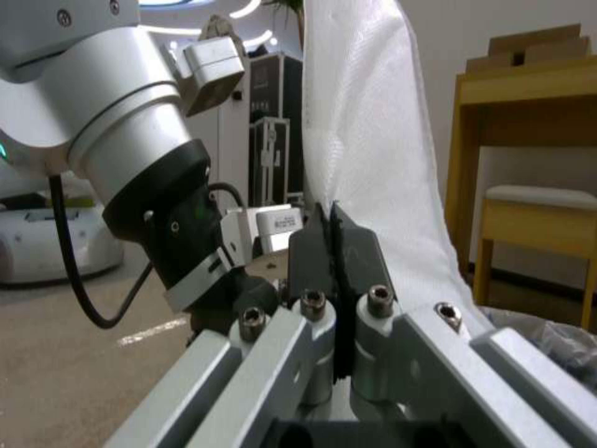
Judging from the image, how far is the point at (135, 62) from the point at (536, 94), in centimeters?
140.1 cm.
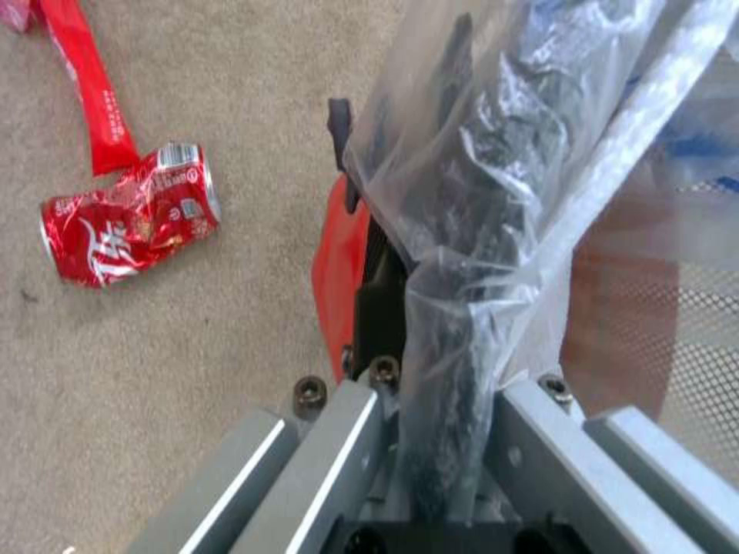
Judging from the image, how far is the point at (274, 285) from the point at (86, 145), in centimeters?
18.3 cm.
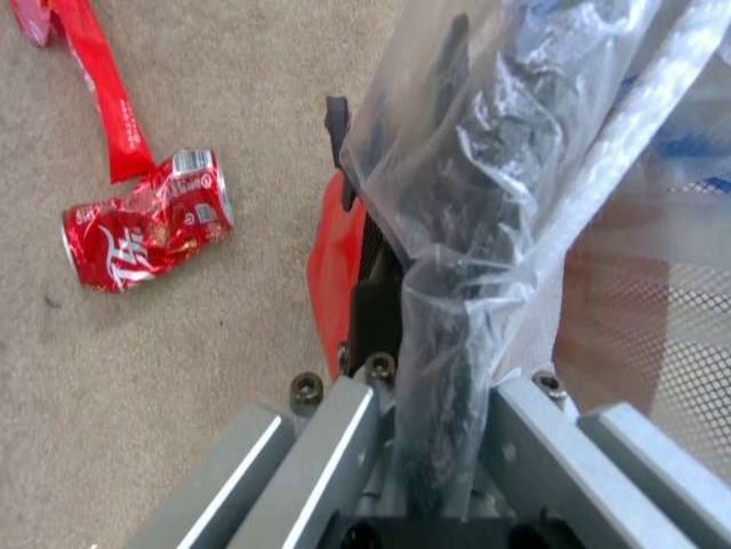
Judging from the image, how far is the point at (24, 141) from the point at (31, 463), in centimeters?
20.1 cm.
